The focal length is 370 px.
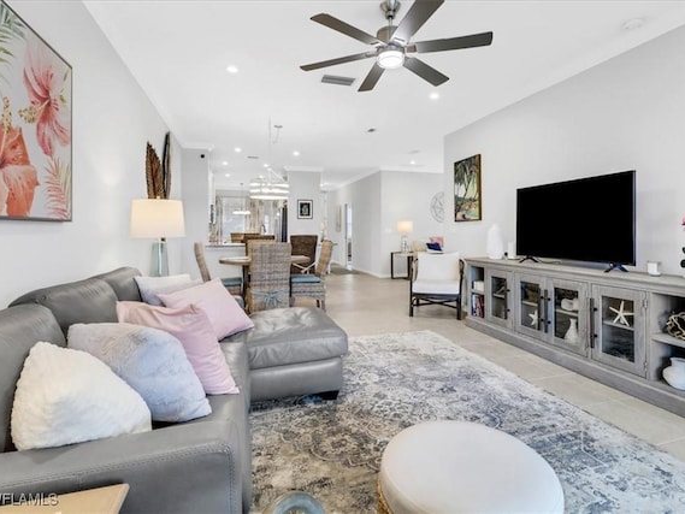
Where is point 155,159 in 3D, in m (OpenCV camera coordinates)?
(-2.24, -1.18, 4.63)

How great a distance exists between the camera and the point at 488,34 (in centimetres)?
225

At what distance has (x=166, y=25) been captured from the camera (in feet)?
9.84

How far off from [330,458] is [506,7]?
3.17m

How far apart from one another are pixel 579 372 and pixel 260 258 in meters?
3.39

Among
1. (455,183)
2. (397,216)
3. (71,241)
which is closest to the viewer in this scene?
(71,241)

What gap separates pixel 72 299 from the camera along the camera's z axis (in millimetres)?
1748

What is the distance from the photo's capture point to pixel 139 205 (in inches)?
130

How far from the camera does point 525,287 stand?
3.73 m

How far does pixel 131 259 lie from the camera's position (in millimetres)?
3795

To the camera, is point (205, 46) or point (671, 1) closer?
point (671, 1)

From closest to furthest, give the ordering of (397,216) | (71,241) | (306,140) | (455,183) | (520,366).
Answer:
(71,241), (520,366), (455,183), (306,140), (397,216)

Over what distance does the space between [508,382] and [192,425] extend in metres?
2.47

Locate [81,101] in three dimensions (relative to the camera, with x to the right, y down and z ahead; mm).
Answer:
(-1702, -1016, 2531)

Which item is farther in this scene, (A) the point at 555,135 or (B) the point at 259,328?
(A) the point at 555,135

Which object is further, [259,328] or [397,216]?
[397,216]

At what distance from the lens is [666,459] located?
1.82 metres

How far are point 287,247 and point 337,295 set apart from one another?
2.60m

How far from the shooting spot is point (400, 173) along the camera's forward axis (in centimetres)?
933

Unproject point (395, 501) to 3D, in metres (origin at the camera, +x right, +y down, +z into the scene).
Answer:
(0.16, 0.72, 1.09)

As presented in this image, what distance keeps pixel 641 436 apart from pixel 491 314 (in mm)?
2172

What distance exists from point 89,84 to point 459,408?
11.0 feet

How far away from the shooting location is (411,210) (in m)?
9.47
